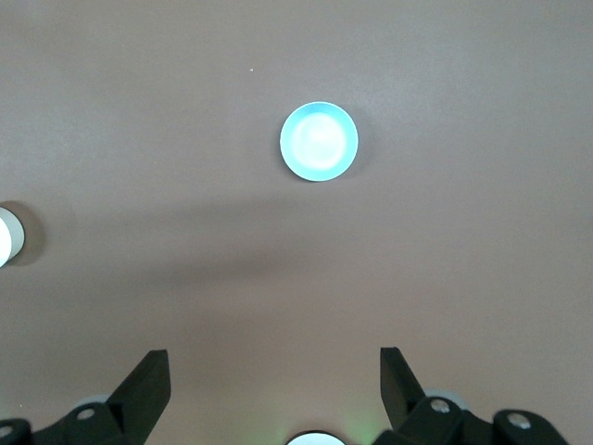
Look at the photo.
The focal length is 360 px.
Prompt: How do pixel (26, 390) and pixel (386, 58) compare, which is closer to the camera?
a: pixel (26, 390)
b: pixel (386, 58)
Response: b

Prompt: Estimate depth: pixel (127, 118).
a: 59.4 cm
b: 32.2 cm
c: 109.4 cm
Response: a

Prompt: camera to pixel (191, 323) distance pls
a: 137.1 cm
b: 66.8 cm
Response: b

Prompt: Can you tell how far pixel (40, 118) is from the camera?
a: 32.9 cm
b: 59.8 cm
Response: b

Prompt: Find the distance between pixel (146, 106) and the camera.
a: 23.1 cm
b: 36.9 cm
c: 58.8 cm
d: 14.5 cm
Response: c

